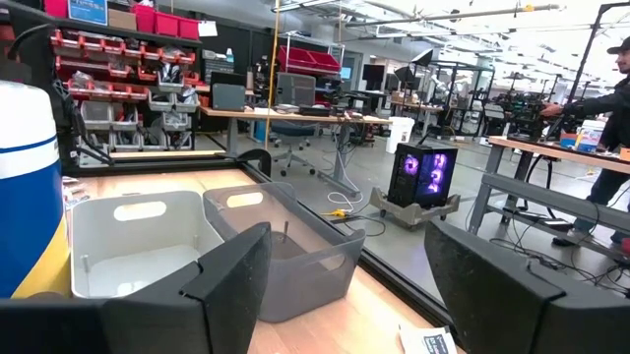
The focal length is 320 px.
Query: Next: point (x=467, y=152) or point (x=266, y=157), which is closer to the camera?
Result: point (x=266, y=157)
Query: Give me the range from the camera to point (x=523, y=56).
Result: 4.41 m
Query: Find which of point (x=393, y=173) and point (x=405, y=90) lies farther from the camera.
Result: point (x=405, y=90)
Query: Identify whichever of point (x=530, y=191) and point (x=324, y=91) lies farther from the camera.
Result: point (x=324, y=91)
